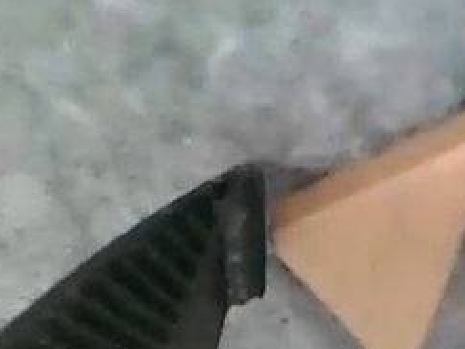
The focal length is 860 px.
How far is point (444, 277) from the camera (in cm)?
11.4
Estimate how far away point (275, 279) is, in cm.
12.6
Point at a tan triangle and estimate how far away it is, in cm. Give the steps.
Location: (372, 237)
Endpoints: (305, 189), (457, 248)
Size in the image = sqrt((457 - 305)^2 + (248 - 189)^2) = 163 px
True size ≈ 2.2 cm
Depth = focal length * true size / size in the image = 860 * 2.2 / 163 = 11.6 cm
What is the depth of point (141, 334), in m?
0.093
